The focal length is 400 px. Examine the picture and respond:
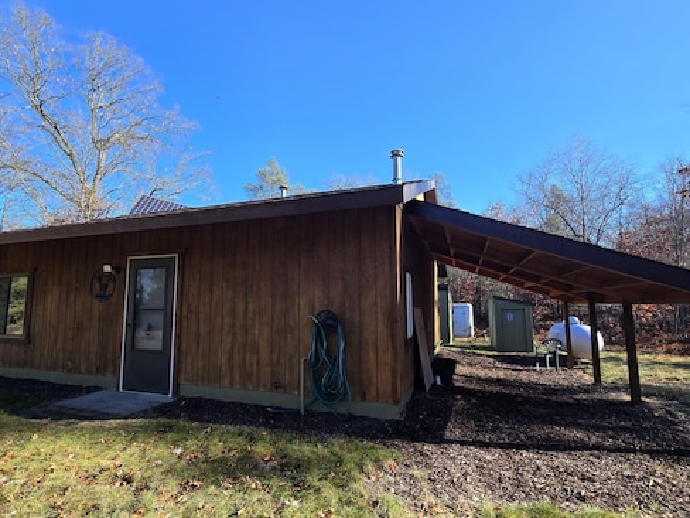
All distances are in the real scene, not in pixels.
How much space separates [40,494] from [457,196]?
2393 centimetres

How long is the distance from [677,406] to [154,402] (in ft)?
22.8

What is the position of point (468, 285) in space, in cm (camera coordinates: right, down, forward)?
(689, 151, 2258)

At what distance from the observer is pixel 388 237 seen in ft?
14.6

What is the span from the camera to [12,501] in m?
2.58

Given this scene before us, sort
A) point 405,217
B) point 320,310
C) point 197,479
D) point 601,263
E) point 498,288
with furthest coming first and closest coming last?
1. point 498,288
2. point 405,217
3. point 320,310
4. point 601,263
5. point 197,479

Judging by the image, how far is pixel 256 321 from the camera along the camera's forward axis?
16.2 ft

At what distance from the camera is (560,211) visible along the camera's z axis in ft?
66.7

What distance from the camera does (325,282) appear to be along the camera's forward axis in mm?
4687

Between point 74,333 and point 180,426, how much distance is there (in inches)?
128

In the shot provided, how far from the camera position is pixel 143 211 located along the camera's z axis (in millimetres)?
9238

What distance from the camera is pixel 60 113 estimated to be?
15973mm

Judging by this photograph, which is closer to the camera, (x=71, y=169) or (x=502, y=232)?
(x=502, y=232)

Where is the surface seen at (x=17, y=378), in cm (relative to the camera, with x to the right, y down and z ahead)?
(-535, 196, 619)

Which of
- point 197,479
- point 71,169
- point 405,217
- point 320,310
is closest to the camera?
point 197,479

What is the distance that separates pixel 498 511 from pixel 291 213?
3081mm

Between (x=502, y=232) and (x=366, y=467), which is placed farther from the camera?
(x=502, y=232)

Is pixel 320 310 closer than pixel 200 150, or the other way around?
pixel 320 310

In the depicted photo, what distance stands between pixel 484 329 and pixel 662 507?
60.0 ft

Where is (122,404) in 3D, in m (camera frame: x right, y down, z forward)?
(-2.80, 1.82, 4.80)

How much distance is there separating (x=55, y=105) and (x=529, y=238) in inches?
748

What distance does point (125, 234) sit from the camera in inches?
226

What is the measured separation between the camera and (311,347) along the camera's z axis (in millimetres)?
4548
